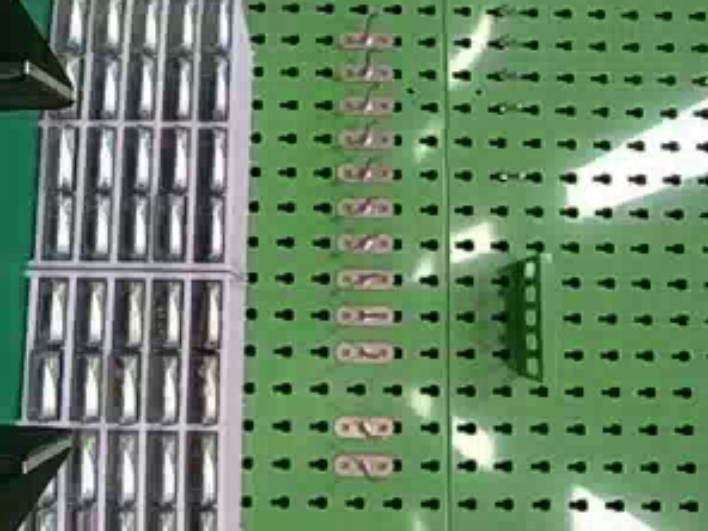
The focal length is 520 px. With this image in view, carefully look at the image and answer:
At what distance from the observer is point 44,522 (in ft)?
1.655

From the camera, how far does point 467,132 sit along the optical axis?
0.748 meters

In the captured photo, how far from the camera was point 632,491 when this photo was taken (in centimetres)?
71.3

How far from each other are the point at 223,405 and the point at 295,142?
388 mm

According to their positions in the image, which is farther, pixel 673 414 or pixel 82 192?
pixel 673 414

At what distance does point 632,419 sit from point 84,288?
714 mm

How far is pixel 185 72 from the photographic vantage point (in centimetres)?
56.3

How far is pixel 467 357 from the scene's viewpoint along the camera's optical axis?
72.3 cm

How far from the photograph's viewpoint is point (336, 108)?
0.735 meters

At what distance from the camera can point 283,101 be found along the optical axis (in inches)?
28.75

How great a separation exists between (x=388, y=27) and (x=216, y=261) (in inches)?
17.56

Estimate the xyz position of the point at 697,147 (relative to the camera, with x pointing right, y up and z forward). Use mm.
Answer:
(489, 170, 779)

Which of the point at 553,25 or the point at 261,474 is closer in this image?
the point at 261,474

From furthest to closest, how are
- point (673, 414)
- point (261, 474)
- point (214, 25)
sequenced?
1. point (673, 414)
2. point (261, 474)
3. point (214, 25)

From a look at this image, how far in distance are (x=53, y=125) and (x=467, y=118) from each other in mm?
537

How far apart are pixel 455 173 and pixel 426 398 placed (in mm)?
313

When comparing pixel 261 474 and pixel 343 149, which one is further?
pixel 343 149

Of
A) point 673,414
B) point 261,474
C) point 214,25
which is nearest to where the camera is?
point 214,25

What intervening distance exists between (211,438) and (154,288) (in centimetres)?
17.1

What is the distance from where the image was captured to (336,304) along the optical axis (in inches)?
27.79

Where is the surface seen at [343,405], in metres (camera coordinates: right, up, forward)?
(-0.016, -0.188, 0.693)

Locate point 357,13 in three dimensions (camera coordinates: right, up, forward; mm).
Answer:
(4, 368, 756)

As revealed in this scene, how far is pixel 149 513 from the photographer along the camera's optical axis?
51.9 centimetres
